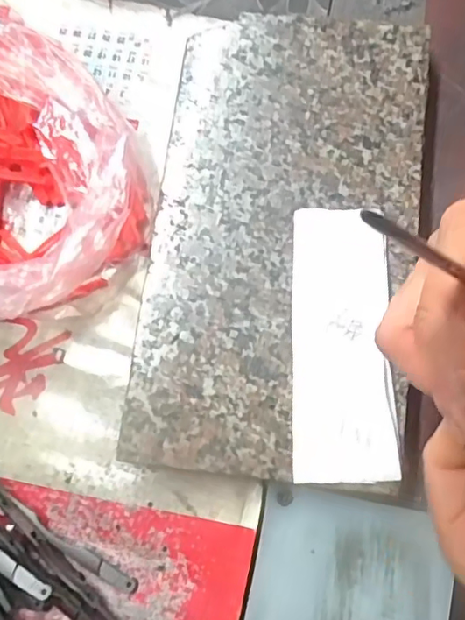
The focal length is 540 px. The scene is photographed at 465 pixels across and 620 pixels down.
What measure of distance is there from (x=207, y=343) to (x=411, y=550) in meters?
0.139

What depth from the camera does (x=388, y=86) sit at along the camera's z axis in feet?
0.915

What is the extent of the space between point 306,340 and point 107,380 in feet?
0.356

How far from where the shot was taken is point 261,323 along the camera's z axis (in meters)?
0.265

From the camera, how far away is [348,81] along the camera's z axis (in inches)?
11.16

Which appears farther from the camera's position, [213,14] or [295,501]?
[213,14]

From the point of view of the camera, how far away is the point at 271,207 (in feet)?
0.906

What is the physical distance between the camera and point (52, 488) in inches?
11.27

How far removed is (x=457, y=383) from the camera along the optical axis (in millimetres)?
172

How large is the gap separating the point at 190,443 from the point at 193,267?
0.280 feet

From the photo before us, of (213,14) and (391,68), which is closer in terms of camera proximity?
(391,68)

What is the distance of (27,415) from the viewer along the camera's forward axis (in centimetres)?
29.7

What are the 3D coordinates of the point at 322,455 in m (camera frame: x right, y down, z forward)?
(0.043, 0.068, 0.244)

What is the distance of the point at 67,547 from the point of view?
0.913ft

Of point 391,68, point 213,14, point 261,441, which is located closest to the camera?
point 261,441

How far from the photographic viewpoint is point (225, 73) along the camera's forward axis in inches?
11.65

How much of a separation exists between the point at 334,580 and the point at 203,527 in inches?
2.68

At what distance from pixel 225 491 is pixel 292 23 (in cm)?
24.9

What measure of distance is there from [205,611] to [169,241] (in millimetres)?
182

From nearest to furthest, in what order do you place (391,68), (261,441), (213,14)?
1. (261,441)
2. (391,68)
3. (213,14)

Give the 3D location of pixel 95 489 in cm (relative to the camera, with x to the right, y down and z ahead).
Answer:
(-6.5, 9.1, 28.2)

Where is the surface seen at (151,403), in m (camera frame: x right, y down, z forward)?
(-0.035, 0.045, 0.265)
